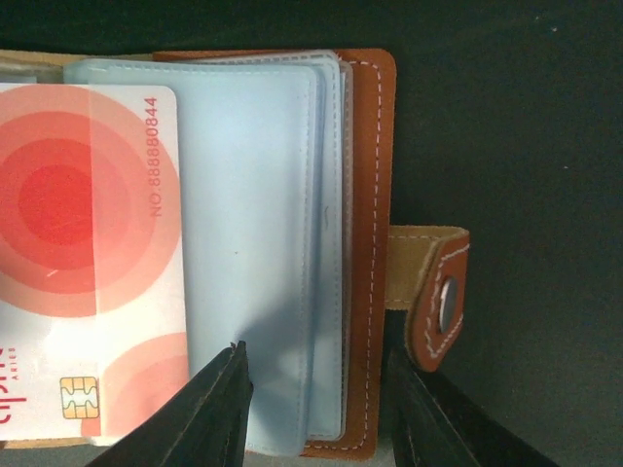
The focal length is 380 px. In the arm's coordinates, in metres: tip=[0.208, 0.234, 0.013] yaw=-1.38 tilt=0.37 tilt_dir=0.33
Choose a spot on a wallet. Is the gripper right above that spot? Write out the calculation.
Wallet: pixel (380, 267)
Spot straight below the gripper: (318, 367)
Error right in the picture ~ 0.014 m
Error up in the picture ~ 0.026 m
Picture right, in the arm's axes = (cos(yaw), sin(yaw)) = (cos(-1.38), sin(-1.38)) = (0.190, -0.982)
Picture up, in the arm's axes = (-sin(yaw), cos(yaw)) = (0.982, 0.190)
Move = error right * picture right + error up * picture up = 0.014 * (0.190, -0.982) + 0.026 * (0.982, 0.190) = (0.028, -0.009) m
Target = tip + move = (0.208, 0.234) + (0.028, -0.009) = (0.236, 0.225) m
Length of the move = sqrt(0.028**2 + (-0.009)**2) = 0.029 m
Lined up (within 0.02 m)? 0.029 >= 0.02, so no
